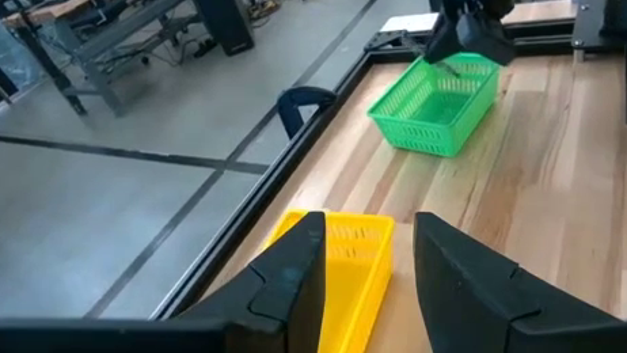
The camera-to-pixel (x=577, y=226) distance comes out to 37 centimeters.
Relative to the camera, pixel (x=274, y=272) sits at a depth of 7 centimeters.
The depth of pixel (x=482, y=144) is 50 centimeters.
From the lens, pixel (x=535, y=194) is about 42 centimeters away.
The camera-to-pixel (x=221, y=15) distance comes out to 348 centimeters.
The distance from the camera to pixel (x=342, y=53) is 297 centimeters.
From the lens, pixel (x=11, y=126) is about 408 centimeters away.
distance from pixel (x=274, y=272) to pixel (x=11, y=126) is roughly 488 centimeters
